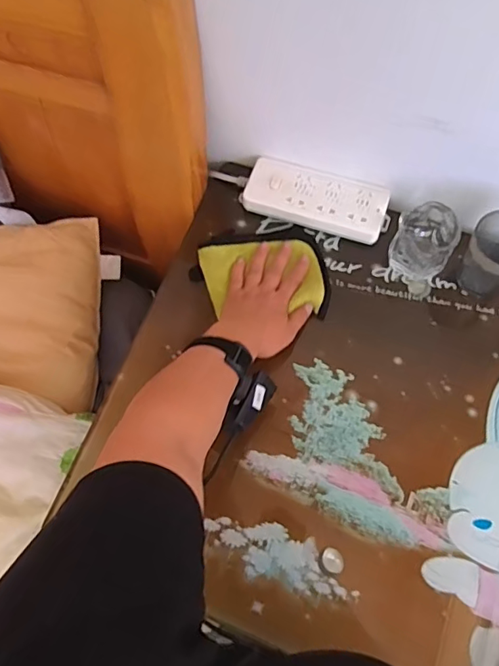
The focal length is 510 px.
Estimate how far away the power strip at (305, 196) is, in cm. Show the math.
Edges: (248, 180), (385, 219)
Real size ≈ 19.3 cm
Size in the image = √((385 - 248)² + (219 - 180)²) = 142 px
Depth = focal length × real size / size in the image = 510 × 19.3 / 142 = 69.3 cm
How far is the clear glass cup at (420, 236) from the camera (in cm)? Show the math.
Edges: (442, 204), (404, 277)
Real size ≈ 10.4 cm
Size in the image = √((442 - 404)² + (277 - 204)²) = 82 px
Depth = focal length × real size / size in the image = 510 × 10.4 / 82 = 64.7 cm
